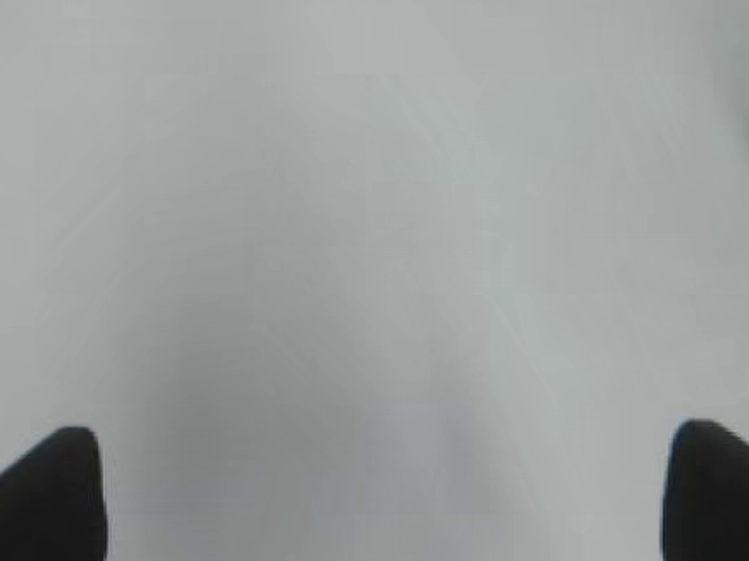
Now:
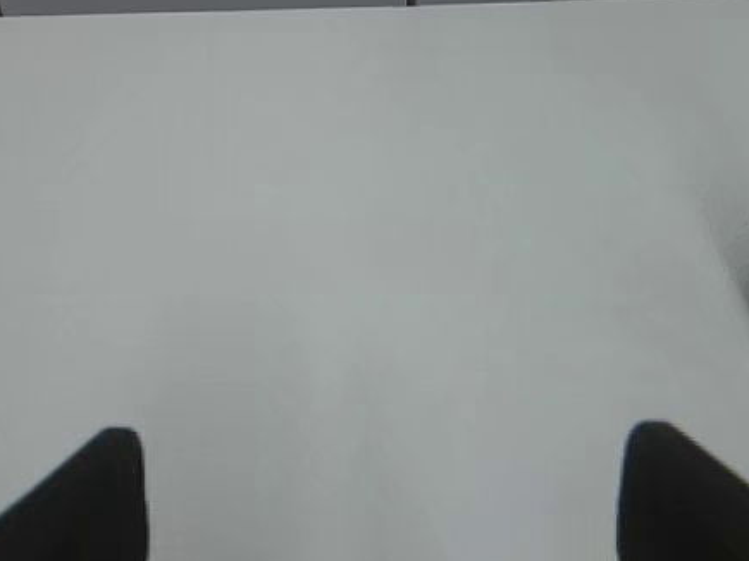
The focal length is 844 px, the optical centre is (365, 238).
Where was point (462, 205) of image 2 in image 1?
[333, 195]
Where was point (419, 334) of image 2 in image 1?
[302, 437]
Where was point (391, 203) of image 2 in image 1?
[236, 213]
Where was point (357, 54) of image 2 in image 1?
out of view
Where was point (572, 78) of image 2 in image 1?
out of view
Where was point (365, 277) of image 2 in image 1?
[217, 353]
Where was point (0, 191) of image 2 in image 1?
out of view
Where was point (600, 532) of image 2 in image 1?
out of view
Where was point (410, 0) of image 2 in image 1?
out of view
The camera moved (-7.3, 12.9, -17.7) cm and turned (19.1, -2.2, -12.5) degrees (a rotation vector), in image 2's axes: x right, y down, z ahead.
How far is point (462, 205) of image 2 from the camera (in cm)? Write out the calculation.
In image 1: (333, 195)
Lens distortion: small
Corrected for the turn = (333, 195) rotated by (-19.1, 2.2, 12.5) degrees = (344, 478)
Disparity in y = 478 − 205 = 273 px
Pixels from centre = 478 − 238 = 240 px
Depth = (focal length × move down − pixels from centre × move ahead) ÷ disparity = (844 × 12.9 − 240 × (-17.7)) ÷ 273 = (10887.6 − (-4248)) ÷ 273 = 15135.6 ÷ 273 = 55.4 cm
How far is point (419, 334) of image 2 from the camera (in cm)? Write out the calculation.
In image 1: (302, 437)
Lens distortion: small
Corrected for the turn = (302, 437) rotated by (-19.1, 2.2, 12.5) degrees = (246, 750)
Disparity in y = 750 − 334 = 416 px
Pixels from centre = 750 − 238 = 512 px
Depth = (focal length × move down − pixels from centre × move ahead) ÷ disparity = (844 × 12.9 − 512 × (-17.7)) ÷ 416 = (10887.6 − (-9062.4)) ÷ 416 = 19950 ÷ 416 = 48.0 cm
